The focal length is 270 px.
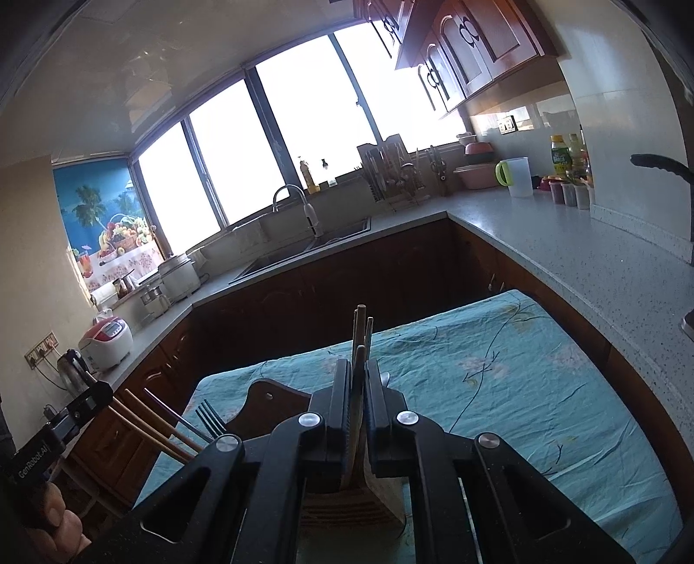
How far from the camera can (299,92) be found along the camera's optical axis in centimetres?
142.8

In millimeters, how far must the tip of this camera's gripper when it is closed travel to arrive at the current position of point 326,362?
376

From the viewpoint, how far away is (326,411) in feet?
0.285

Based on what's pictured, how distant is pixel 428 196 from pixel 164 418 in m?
1.764

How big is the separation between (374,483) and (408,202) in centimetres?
143.3

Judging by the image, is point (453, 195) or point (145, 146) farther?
point (145, 146)

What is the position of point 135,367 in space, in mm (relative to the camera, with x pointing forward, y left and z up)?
(852, 951, -305)

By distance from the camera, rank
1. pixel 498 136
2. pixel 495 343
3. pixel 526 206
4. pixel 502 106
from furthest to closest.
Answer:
pixel 498 136
pixel 502 106
pixel 526 206
pixel 495 343

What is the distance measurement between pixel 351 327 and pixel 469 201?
823mm

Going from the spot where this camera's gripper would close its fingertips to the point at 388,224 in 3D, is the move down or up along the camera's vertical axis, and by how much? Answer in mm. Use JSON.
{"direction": "up", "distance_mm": 357}

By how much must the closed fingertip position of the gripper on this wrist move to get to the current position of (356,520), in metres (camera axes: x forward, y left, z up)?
(0.053, -0.002, -0.168)

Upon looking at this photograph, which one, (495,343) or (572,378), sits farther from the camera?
(495,343)

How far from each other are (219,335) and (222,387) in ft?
3.221

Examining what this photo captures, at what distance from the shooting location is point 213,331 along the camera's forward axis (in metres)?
1.388

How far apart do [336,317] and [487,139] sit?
1.433 m

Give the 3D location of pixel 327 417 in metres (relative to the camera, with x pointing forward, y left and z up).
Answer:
(0.083, 0.008, -0.040)

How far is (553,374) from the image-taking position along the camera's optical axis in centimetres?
27.2

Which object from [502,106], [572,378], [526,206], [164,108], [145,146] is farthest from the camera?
[145,146]

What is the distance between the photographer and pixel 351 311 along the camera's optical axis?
127.9 cm

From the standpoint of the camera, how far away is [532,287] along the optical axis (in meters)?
0.470

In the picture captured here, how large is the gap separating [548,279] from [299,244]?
1389 millimetres

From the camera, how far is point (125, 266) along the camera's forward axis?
1466 millimetres

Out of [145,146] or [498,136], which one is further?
[145,146]

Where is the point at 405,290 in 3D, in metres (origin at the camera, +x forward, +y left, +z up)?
(1.210, -0.243, 0.036)

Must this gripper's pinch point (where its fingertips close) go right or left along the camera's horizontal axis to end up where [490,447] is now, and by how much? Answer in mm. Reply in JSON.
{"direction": "right", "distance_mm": 38}

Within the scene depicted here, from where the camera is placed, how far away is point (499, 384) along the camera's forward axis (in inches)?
11.94

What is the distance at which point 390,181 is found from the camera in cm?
132.8
